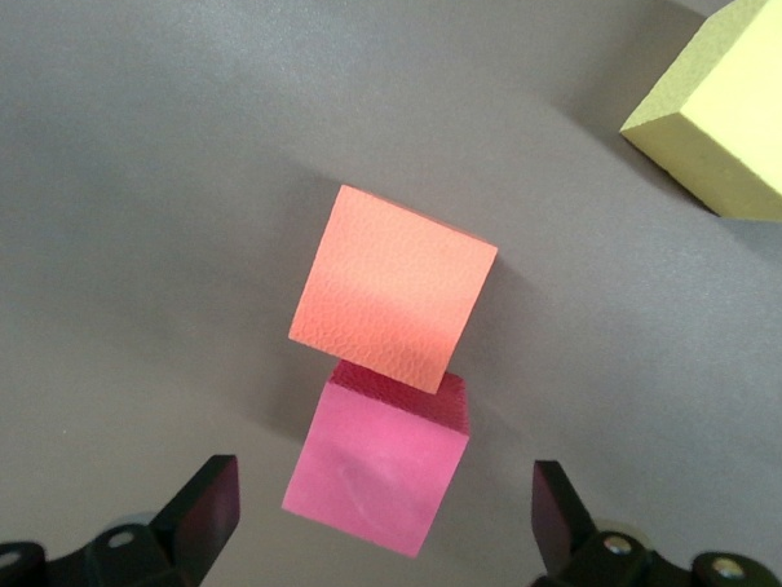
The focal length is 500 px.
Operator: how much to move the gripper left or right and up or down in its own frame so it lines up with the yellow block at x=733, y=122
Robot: Aligning the claw with the yellow block at x=733, y=122 in gripper coordinates takes 11.7 centimetres to the right and 12.0 centimetres up.
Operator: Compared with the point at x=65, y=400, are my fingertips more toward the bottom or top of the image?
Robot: The fingertips are nearer the bottom of the image than the point at x=65, y=400.
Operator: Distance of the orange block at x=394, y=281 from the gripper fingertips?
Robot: The fingertips are 7.0 centimetres from the orange block at x=394, y=281.
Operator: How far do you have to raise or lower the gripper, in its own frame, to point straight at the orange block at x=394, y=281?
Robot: The TCP, moving up or down in the tool frame to center on the orange block at x=394, y=281, needs to go 6.6 centimetres up.
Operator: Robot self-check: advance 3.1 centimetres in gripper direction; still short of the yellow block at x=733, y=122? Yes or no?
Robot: No.
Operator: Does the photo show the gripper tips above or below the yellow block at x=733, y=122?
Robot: The gripper tips appear below the yellow block at x=733, y=122 in the photo.
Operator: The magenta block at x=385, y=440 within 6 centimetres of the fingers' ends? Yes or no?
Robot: Yes.
